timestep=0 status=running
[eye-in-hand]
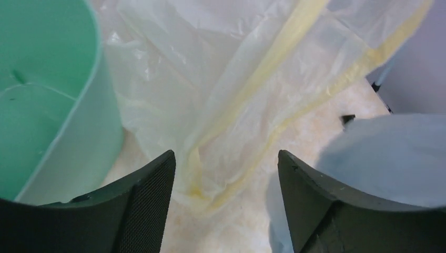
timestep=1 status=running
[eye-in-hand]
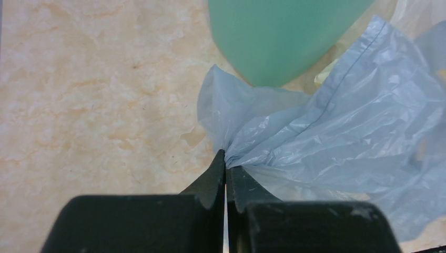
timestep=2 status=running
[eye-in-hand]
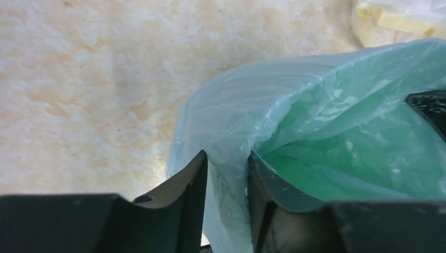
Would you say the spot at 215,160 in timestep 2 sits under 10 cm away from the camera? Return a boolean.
False
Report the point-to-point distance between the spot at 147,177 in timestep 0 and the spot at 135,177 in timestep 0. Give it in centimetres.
Approx. 0.6 cm.
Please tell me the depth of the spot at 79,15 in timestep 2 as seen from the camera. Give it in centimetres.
Approx. 30.6 cm.
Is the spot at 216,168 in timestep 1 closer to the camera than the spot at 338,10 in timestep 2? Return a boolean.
True
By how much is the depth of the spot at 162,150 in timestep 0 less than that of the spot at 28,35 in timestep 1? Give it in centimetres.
6.5 cm.
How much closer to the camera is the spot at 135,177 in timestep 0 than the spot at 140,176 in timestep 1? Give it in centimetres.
27.0 cm.
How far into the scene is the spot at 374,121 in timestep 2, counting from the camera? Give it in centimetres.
Approx. 22.6 cm.
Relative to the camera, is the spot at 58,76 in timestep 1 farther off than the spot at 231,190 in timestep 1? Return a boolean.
True
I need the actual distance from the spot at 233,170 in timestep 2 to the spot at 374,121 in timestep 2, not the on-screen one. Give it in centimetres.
Approx. 17.4 cm.
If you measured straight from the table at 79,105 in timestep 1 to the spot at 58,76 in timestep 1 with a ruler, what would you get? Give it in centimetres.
Approx. 7.1 cm.
